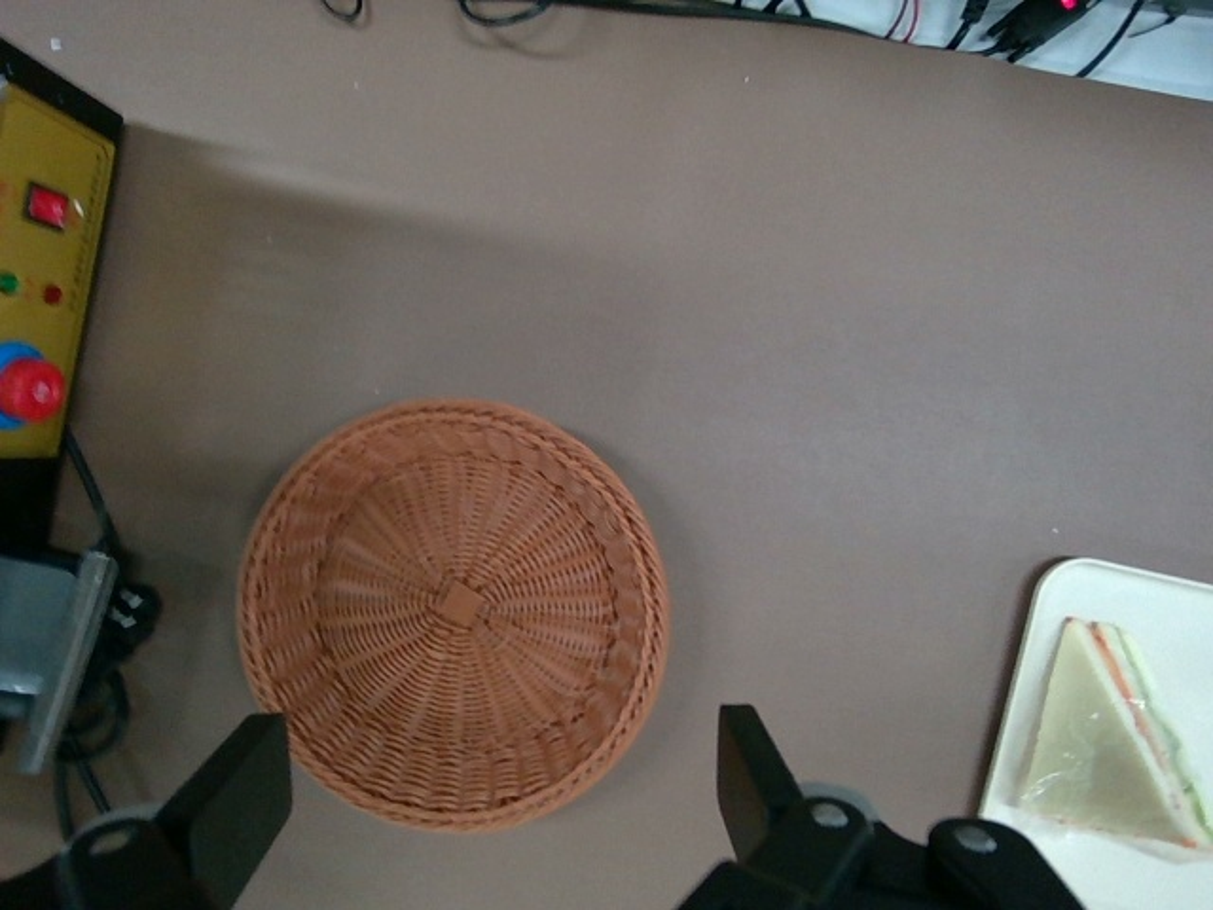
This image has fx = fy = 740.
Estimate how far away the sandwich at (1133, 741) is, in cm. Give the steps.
Actual span ≈ 11.6 cm
Edges: (1113, 833), (1149, 674)
Span in pixels = sqrt((1149 - 1113)^2 + (833 - 674)^2) = 163 px
Depth = focal length * actual span / span in pixels = 740 * 11.6 / 163 = 52.7 cm
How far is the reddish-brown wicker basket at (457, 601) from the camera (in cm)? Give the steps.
Actual span ≈ 29.0 cm
Edges: (453, 400), (453, 829)
Span in pixels = 829 - 400 = 429 px
Depth = focal length * actual span / span in pixels = 740 * 29.0 / 429 = 50.0 cm
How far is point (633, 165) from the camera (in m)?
0.535
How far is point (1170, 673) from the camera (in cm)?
53.2
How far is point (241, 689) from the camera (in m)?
0.554
